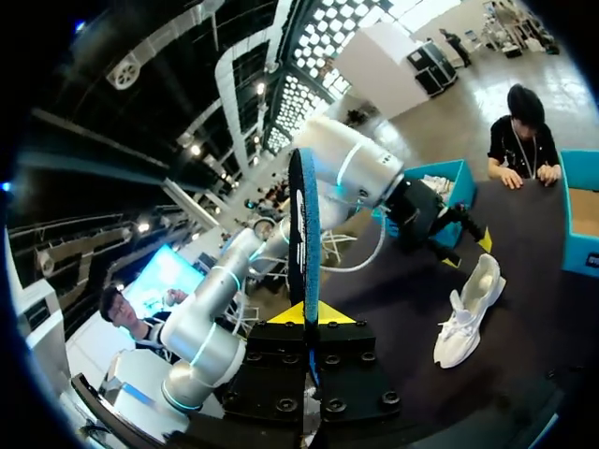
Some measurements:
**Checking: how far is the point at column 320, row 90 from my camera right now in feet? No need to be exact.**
20ft

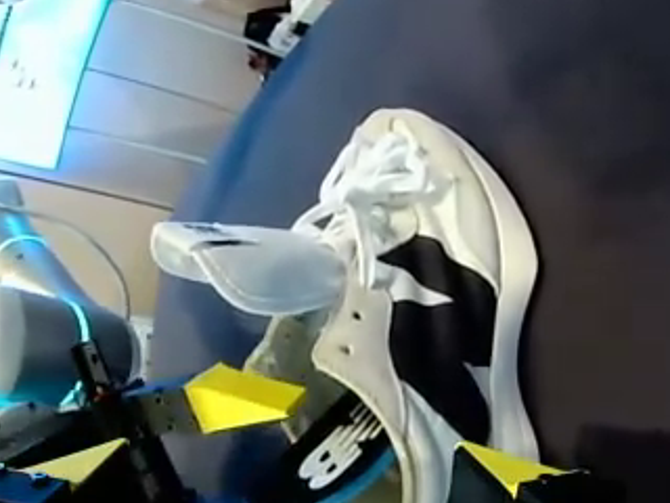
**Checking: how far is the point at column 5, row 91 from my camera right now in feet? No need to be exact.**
5ft

